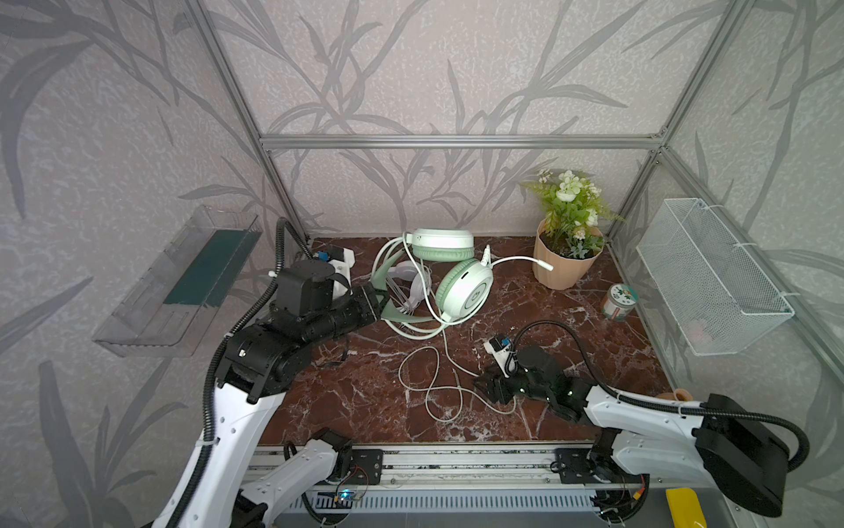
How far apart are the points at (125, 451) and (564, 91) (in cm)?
124.3
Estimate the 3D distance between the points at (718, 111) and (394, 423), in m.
1.122
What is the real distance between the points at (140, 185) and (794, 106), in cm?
126.7
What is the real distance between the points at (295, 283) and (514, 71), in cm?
77.9
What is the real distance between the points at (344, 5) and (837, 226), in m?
1.065
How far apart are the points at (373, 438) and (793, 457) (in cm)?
76.2
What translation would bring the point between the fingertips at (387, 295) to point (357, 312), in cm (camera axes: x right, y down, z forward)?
-3.1, 1.8, -10.3
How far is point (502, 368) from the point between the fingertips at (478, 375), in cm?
11.0
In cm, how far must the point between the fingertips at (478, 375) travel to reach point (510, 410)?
13.0
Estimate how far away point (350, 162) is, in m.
1.037
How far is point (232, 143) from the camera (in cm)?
87.0
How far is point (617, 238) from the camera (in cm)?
125.4
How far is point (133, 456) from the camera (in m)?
0.596
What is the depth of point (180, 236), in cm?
69.9
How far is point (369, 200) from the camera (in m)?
1.159
